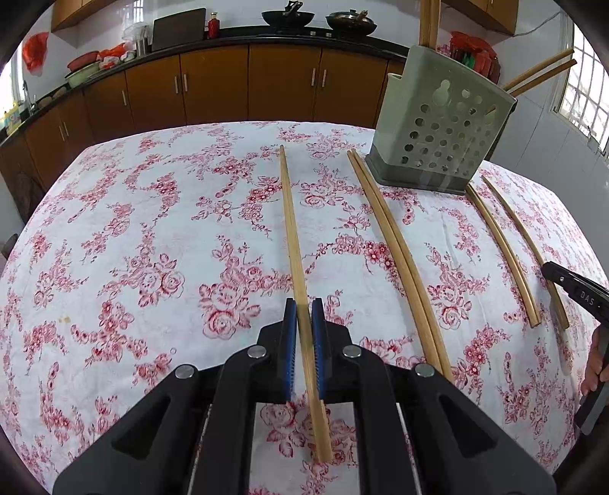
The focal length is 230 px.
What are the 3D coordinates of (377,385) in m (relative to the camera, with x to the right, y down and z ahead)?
(0.023, 0.043, 0.061)

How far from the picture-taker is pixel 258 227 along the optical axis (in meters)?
0.166

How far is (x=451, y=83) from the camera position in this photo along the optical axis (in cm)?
12.9

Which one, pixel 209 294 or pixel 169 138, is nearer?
pixel 209 294

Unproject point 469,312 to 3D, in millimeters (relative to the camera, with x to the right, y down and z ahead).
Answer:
(121, 47, 136)

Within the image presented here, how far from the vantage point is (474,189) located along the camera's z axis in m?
0.241

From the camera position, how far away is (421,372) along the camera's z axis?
6.4cm

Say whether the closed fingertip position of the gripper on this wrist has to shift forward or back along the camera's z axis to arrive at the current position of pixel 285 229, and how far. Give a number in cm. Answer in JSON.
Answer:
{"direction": "forward", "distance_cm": 3.8}

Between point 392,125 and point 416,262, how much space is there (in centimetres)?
12.4

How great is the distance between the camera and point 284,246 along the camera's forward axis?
0.158m

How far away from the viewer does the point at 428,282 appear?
0.150 m

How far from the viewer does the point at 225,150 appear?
22.8 cm

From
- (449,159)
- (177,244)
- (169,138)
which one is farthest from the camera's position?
(169,138)

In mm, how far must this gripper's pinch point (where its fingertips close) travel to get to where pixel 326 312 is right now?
14

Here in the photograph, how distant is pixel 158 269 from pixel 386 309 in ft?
0.489

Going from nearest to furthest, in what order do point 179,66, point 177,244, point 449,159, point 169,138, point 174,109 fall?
point 177,244
point 449,159
point 169,138
point 179,66
point 174,109

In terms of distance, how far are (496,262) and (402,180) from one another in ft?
0.421

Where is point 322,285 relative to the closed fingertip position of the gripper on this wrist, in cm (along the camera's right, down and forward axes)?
(1.2, -1.2, 1.2)

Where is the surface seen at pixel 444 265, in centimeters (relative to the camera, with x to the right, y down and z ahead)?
(11.1, 1.4, 16.2)

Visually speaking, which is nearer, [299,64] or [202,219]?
[202,219]

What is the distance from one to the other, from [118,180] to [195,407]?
254 millimetres

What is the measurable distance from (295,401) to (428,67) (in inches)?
9.34

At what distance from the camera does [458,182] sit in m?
0.223

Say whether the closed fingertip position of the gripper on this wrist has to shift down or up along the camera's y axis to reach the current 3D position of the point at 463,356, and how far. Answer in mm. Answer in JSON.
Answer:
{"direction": "down", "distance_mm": 36}

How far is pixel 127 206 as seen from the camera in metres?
0.169

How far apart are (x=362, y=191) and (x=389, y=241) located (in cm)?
6.3

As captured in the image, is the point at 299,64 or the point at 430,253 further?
the point at 299,64
